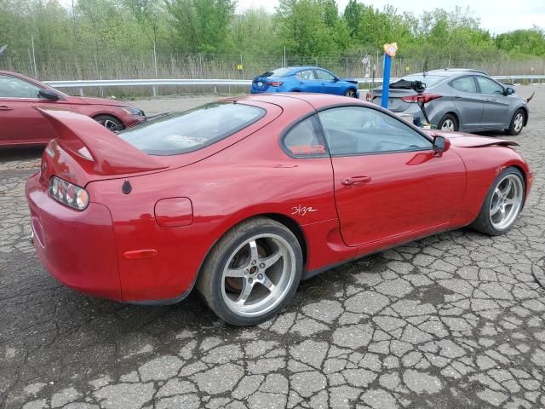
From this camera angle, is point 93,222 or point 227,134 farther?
point 227,134

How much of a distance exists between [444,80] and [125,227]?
8.26m

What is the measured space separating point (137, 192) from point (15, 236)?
251 centimetres

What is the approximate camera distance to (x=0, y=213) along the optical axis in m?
4.79

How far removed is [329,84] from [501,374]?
15.2 m

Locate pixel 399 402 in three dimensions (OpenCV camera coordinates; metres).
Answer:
(0.62, 0.96, 2.18)

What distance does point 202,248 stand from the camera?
8.00 ft

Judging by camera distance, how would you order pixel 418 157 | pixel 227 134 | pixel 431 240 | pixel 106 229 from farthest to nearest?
pixel 431 240
pixel 418 157
pixel 227 134
pixel 106 229

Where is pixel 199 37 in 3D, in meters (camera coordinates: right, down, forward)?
(-5.37, -12.34, 33.22)

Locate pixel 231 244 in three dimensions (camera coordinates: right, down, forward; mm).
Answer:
(-232, 223, 2531)

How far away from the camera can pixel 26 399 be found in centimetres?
216

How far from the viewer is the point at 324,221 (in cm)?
290

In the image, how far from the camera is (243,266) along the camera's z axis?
2.75 m

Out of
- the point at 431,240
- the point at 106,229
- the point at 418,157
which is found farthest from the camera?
the point at 431,240

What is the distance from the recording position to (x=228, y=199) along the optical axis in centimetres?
249

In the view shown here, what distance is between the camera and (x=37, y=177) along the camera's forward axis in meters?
2.88

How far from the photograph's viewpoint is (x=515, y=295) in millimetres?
3207

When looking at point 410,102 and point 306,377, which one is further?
point 410,102

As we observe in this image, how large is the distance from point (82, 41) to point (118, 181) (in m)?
27.0

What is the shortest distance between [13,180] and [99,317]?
163 inches

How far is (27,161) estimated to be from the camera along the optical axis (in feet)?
23.3

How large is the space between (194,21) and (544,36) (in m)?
64.1

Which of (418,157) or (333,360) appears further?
(418,157)
